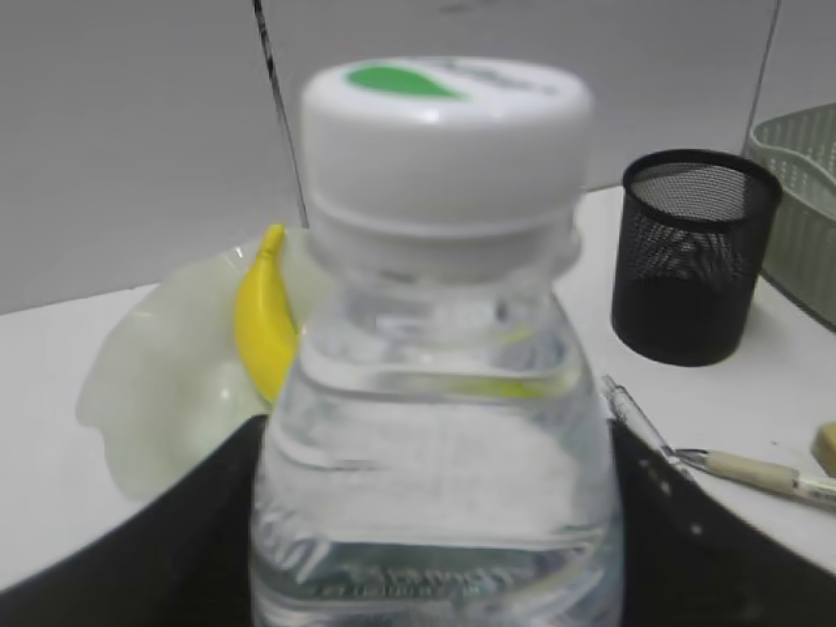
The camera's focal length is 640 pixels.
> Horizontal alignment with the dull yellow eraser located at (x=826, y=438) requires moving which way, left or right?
right
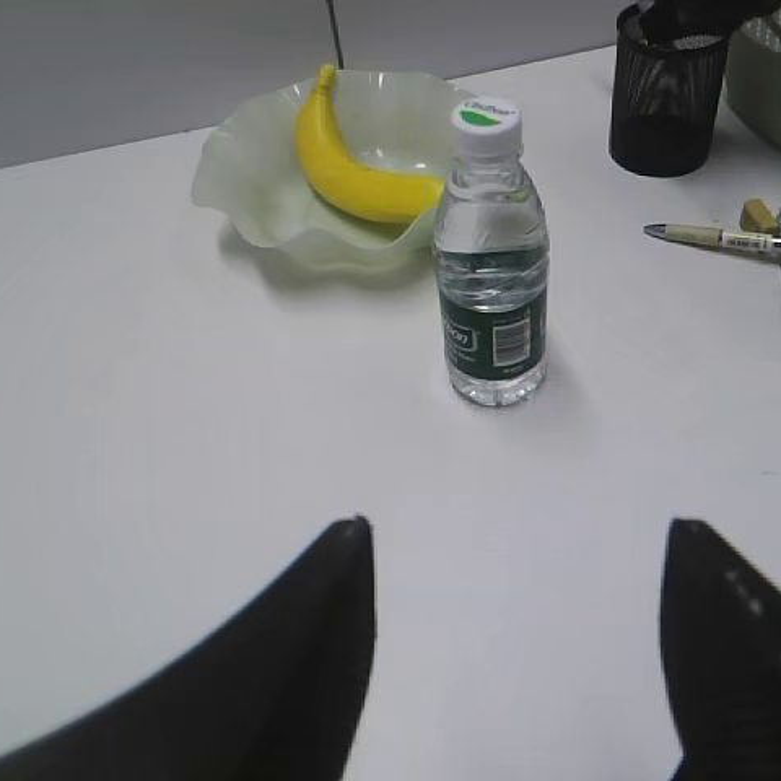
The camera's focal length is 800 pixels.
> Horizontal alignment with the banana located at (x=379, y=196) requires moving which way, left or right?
left
